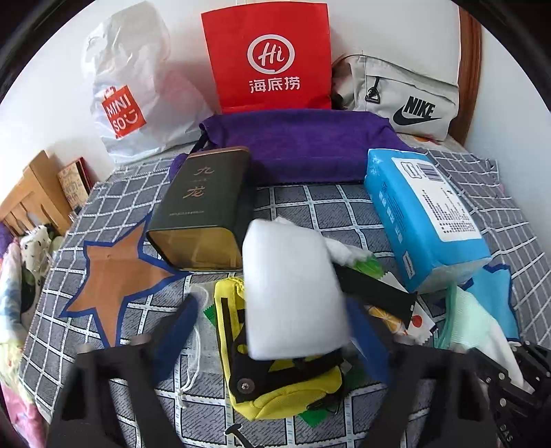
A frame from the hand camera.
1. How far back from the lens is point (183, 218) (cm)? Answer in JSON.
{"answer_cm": 15.2}
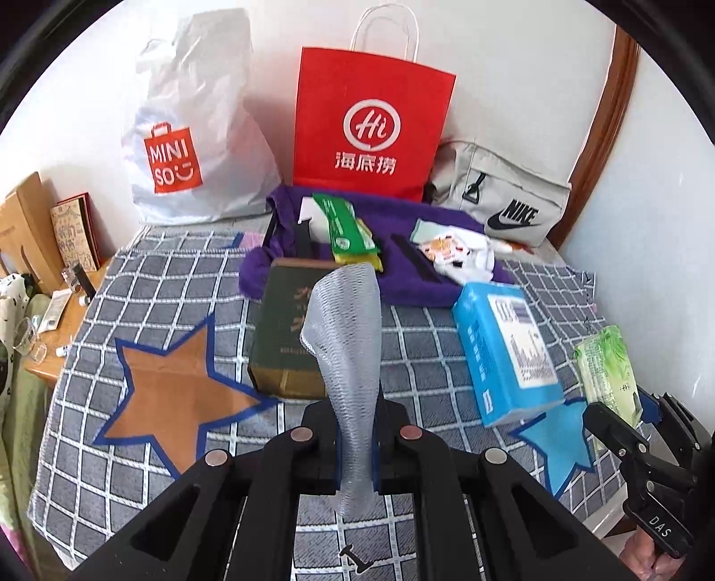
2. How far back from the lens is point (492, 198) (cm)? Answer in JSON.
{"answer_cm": 43.4}
